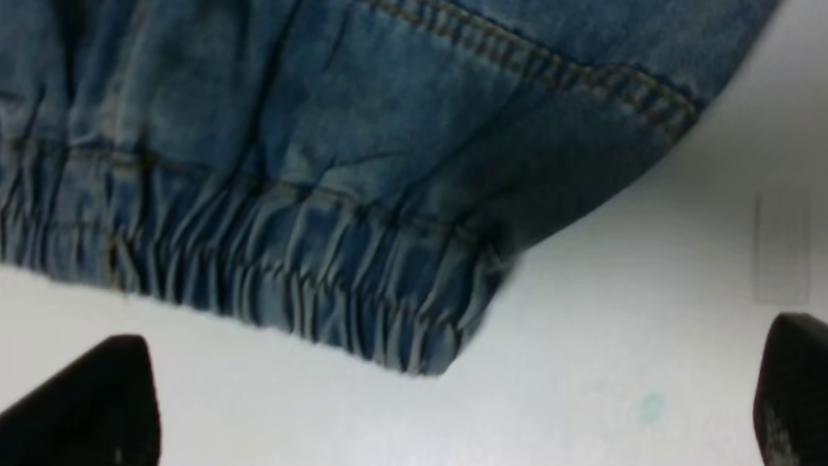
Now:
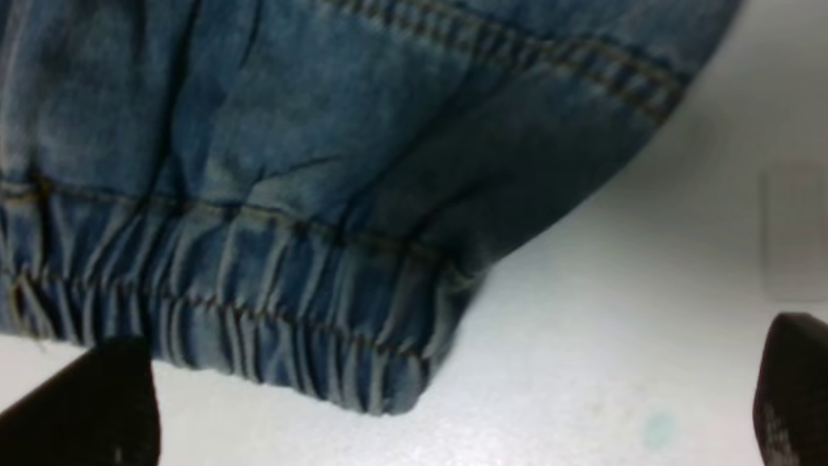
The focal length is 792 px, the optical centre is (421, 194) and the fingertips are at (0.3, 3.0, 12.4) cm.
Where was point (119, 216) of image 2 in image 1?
[209, 190]
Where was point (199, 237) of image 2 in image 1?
[275, 213]
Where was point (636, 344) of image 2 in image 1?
[639, 332]
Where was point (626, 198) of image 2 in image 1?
[640, 203]
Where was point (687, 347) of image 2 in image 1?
[683, 338]
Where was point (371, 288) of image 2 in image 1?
[419, 265]
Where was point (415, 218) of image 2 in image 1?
[462, 207]
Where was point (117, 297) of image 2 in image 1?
[198, 261]
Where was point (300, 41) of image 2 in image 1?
[377, 52]
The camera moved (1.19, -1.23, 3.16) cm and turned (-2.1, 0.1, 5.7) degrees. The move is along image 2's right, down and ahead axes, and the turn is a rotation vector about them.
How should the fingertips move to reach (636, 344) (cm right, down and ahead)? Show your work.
In image 1: (639, 332)
Lens distortion: small
Corrected for the turn = (639, 332) rotated by (2.1, -0.1, -5.7) degrees = (648, 280)
Shift in y = 280 - 344 = -64 px
Pixels from centre = 280 - 194 = 86 px
Depth = (focal length · move down - pixels from centre · move ahead) / shift = (792 · (-1.23) - 86 · 3.16) / (-64) = (-974.16 - 271.76) / (-64) = -1245.92 / (-64) = 19.5 cm
Right of the camera = (x - centre x) · depth / focal length = (636 - 421) · 19.5 / 792 = 5.3 cm
Down from the camera = (y - centre y) · depth / focal length = (344 - 194) · 19.5 / 792 = 3.7 cm
From the fingertips = (right, down, depth) - fingertips = (5.3, 3.7, 19.5) - (0.3, 3.0, 12.4) = (5.0, 0.7, 7.1) cm
Between the fingers? no
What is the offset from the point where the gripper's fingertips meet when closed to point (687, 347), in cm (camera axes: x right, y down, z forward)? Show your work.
In image 1: (683, 338)
Lens distortion: small
Corrected for the turn = (683, 338) rotated by (2.1, -0.1, -5.7) degrees = (692, 282)
Shift in y = 282 - 347 = -65 px
Pixels from centre = 282 - 194 = 88 px
Depth = (focal length · move down - pixels from centre · move ahead) / shift = (792 · (-1.23) - 88 · 3.16) / (-65) = (-974.16 - 278.08) / (-65) = -1252.24 / (-65) = 19.3 cm
Right of the camera = (x - centre x) · depth / focal length = (687 - 421) · 19.3 / 792 = 6.5 cm
Down from the camera = (y - centre y) · depth / focal length = (347 - 194) · 19.3 / 792 = 3.7 cm
From the fingertips = (right, down, depth) - fingertips = (6.5, 3.7, 19.3) - (0.3, 3.0, 12.4) = (6.2, 0.7, 6.9) cm
Between the fingers? no
